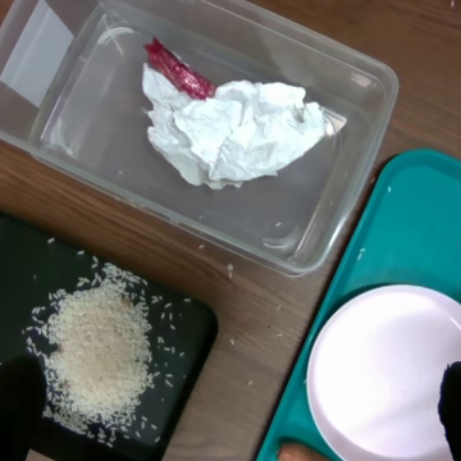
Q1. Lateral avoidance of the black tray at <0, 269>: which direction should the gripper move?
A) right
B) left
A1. A

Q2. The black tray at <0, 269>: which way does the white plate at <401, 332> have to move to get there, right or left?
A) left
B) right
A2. A

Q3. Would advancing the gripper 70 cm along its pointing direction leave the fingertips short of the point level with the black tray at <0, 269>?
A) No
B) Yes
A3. A

